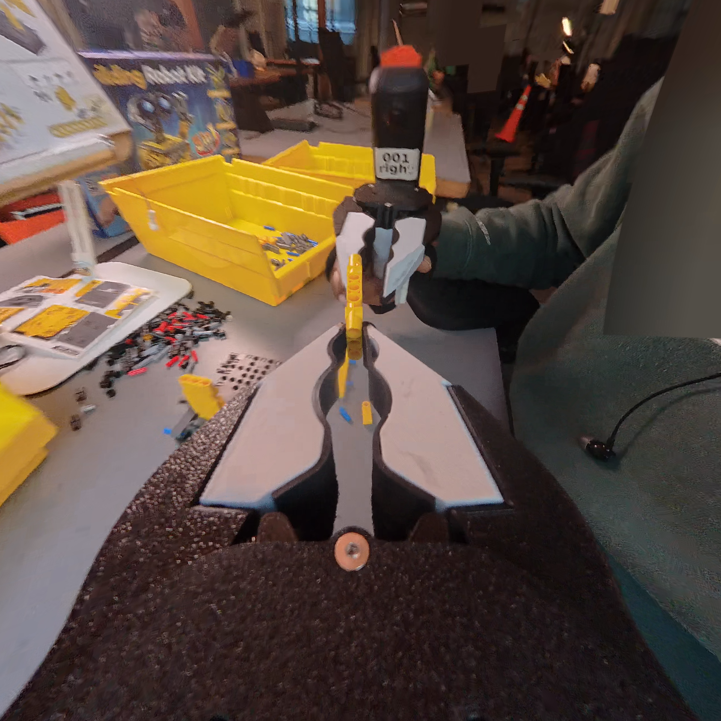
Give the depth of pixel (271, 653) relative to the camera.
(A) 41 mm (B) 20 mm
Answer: A
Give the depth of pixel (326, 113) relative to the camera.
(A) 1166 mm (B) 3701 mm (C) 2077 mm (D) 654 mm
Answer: A
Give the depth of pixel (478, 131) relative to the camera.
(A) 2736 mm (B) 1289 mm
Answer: A
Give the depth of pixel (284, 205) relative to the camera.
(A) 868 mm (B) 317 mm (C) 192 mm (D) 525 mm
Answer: D
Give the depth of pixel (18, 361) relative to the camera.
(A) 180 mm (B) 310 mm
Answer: B
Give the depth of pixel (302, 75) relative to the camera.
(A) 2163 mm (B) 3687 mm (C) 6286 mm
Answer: B
